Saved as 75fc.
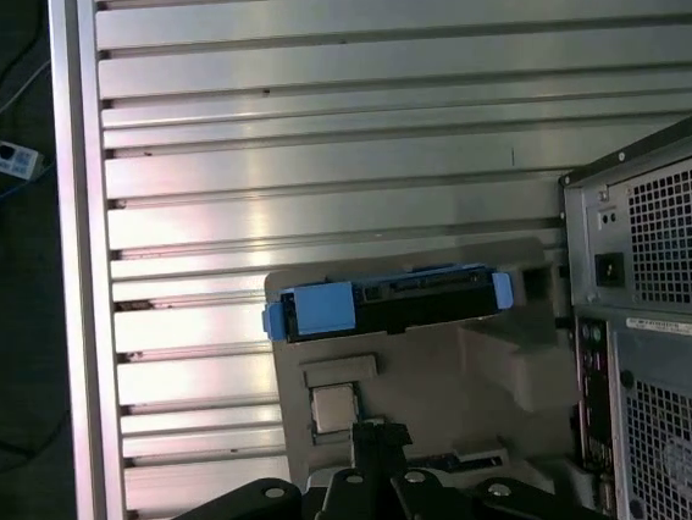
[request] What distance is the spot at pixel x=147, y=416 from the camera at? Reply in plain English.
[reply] Relative to the camera, the spot at pixel x=147, y=416 sits at a depth of 371 millimetres.
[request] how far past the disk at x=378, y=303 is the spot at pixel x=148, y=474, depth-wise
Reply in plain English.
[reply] The extra depth of the spot at pixel x=148, y=474 over the disk at x=378, y=303 is 146 millimetres.
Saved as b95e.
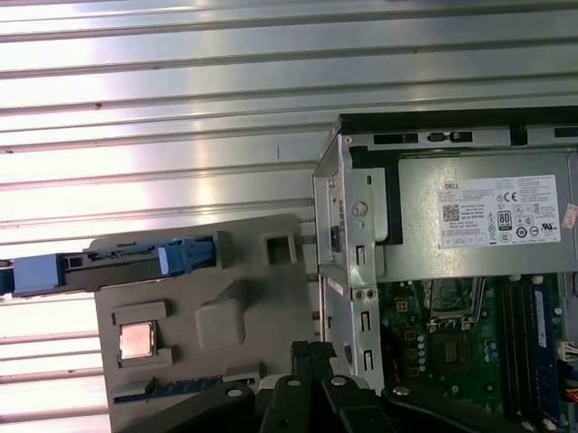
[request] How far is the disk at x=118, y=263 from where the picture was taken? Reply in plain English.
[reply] In camera coordinates, the disk at x=118, y=263 has a depth of 221 millimetres.
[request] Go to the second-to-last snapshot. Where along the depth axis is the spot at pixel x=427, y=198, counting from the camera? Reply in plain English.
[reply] From the look of it, the spot at pixel x=427, y=198 is 382 millimetres from the camera.
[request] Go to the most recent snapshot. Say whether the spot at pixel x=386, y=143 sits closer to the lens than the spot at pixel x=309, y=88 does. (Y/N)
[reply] Y
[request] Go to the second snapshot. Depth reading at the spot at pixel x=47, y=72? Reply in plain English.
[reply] The spot at pixel x=47, y=72 has a depth from the camera of 382 millimetres.
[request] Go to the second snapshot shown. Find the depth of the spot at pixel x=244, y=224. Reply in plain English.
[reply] The estimated depth of the spot at pixel x=244, y=224 from the camera is 372 millimetres.
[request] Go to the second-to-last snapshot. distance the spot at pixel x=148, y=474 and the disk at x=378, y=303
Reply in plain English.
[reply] The segment joining the spot at pixel x=148, y=474 and the disk at x=378, y=303 has a length of 265 millimetres.
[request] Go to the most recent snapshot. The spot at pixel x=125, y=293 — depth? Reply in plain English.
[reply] The z-distance from the camera to the spot at pixel x=125, y=293 is 363 millimetres.
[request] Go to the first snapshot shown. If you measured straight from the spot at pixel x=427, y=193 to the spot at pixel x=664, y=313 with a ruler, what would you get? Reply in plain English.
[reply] The real-world distance between the spot at pixel x=427, y=193 and the spot at pixel x=664, y=313 is approximately 180 millimetres.
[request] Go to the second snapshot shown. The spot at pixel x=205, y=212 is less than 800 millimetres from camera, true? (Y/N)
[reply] Y
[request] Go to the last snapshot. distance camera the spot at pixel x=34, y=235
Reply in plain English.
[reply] The spot at pixel x=34, y=235 sits 374 millimetres from the camera.
